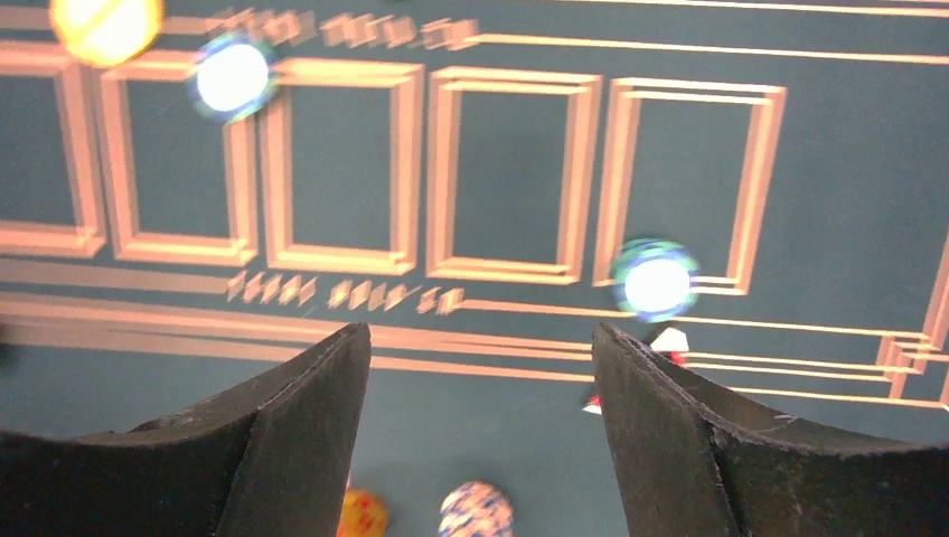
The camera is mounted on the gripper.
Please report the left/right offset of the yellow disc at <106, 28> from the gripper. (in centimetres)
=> left by 19.4 cm
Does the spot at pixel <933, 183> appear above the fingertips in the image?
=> yes
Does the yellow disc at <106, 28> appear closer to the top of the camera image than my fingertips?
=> yes
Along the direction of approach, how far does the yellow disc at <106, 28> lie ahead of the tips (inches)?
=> 7.2 in
